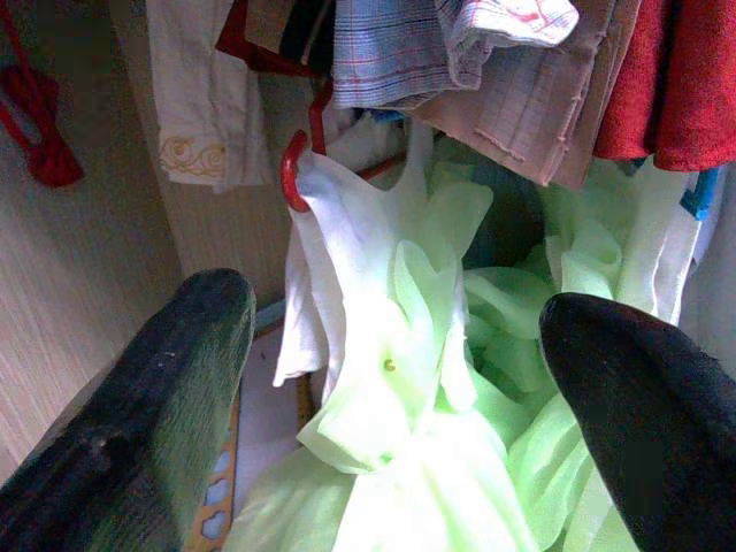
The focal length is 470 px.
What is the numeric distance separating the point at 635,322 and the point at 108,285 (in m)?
0.52

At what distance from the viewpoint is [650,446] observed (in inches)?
2.65

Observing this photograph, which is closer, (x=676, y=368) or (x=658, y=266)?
(x=676, y=368)

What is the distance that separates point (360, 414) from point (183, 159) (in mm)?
254

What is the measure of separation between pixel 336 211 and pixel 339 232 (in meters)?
0.01

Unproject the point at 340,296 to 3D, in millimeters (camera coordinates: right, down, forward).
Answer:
(-18, 12, 259)

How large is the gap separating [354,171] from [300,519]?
0.23 meters

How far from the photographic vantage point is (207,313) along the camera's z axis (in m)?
0.08

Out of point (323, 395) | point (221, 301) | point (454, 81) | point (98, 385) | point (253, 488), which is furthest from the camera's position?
point (253, 488)

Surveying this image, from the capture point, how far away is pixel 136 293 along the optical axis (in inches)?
21.19

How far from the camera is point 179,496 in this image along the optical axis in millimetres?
67

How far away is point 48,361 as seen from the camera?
0.41 m

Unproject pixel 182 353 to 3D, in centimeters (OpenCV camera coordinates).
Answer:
(-2.7, 1.1, 6.6)

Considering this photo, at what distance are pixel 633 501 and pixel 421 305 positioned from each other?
0.728ft

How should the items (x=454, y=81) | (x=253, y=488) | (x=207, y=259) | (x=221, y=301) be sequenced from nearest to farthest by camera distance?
(x=221, y=301)
(x=454, y=81)
(x=253, y=488)
(x=207, y=259)

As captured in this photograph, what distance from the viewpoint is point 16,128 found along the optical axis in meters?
0.37

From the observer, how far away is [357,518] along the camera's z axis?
29.8 centimetres

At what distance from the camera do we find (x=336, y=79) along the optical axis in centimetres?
17.5

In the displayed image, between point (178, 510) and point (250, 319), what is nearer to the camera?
point (178, 510)

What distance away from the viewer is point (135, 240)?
532 millimetres

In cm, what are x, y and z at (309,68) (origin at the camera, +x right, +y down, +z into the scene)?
(-3.3, -10.9, 24.7)

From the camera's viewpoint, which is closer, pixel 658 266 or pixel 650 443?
pixel 650 443

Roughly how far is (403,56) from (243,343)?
0.401ft
